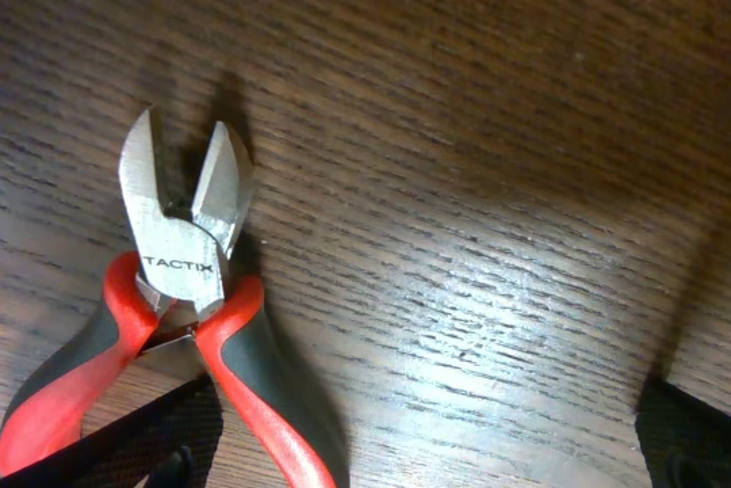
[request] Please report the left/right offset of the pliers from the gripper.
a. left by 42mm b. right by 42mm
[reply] a. left by 42mm
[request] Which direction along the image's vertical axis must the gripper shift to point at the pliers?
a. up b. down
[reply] a. up
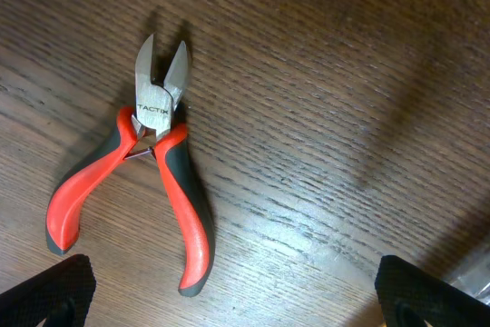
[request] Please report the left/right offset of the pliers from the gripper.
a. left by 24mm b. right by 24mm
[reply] a. left by 24mm
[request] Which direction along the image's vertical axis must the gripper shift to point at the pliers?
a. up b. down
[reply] a. up
